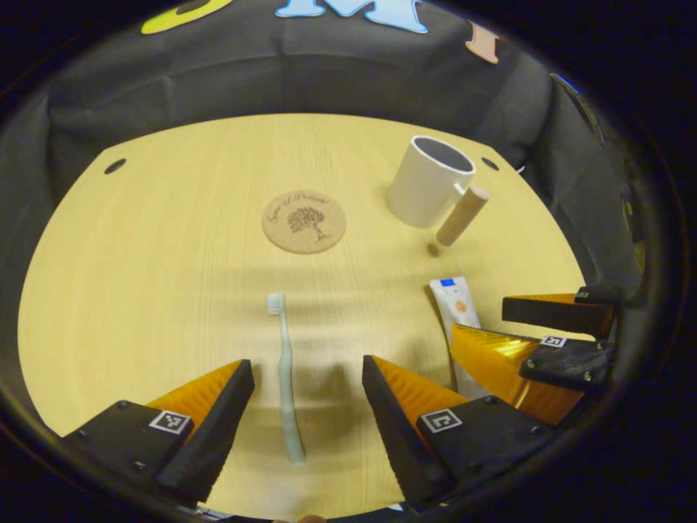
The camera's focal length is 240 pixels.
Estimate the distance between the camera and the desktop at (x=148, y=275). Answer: 0.182 metres
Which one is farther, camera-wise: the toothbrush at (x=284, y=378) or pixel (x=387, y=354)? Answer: pixel (x=387, y=354)
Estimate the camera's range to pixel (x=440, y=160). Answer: 0.265 metres
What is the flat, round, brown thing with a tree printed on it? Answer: A coaster
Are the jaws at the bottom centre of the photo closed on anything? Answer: No, they are open, with a toothbrush lying on the table between them.
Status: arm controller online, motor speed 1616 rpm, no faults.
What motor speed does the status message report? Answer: 1616 rpm
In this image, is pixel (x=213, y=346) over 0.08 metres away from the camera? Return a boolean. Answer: true
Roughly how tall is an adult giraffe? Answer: An adult giraffe is roughly 4.5 to 5.5 metres tall.
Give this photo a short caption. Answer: Toothbrush, toothpaste and mug on a table
